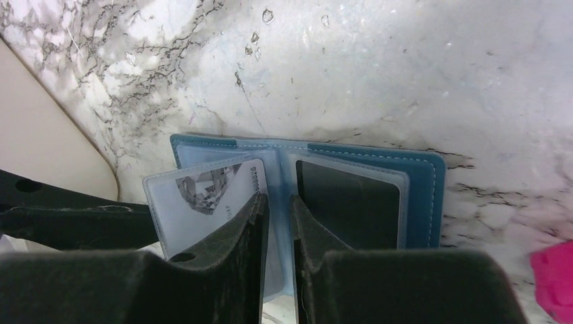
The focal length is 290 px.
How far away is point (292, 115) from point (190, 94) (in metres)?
0.073

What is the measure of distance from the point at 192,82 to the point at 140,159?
0.352 feet

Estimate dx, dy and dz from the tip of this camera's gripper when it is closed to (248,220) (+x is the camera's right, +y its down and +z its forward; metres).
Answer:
(-0.009, 0.002, -0.044)

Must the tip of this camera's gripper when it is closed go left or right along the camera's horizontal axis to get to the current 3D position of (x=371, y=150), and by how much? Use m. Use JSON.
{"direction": "right", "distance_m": 0.039}

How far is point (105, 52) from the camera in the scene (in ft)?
0.699

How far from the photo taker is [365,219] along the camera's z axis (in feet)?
0.406

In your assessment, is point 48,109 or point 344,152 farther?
point 48,109

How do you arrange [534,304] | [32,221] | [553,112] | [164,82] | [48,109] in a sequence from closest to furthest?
[553,112], [534,304], [32,221], [164,82], [48,109]

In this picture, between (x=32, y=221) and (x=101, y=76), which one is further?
(x=101, y=76)

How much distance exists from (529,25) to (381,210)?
7.5cm

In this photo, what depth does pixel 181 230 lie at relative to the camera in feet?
0.475

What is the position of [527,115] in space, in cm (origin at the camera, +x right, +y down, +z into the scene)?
(7.3, -1.5, 8.9)

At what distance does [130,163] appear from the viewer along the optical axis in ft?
0.836

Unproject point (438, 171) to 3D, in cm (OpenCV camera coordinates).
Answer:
(5.5, 0.3, 10.6)

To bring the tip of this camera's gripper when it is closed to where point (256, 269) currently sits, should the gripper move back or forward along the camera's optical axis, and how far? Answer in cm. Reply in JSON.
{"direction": "back", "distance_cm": 3.8}

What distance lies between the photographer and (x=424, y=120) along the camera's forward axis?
106mm

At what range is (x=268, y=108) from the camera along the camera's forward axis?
0.476ft

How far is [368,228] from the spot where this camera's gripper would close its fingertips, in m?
0.047

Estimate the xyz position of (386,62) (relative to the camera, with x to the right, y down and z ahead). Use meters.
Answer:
(0.036, -0.037, 0.106)

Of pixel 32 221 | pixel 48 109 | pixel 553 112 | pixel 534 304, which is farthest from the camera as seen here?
pixel 48 109

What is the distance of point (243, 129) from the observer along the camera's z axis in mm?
160

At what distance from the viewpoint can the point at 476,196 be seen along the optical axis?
10.5 centimetres

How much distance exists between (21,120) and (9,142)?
1.20 inches

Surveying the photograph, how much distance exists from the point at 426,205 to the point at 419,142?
0.95 inches

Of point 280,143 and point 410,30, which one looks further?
point 280,143

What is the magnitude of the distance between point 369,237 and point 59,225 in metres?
0.147

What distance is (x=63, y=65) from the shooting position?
26.1 centimetres
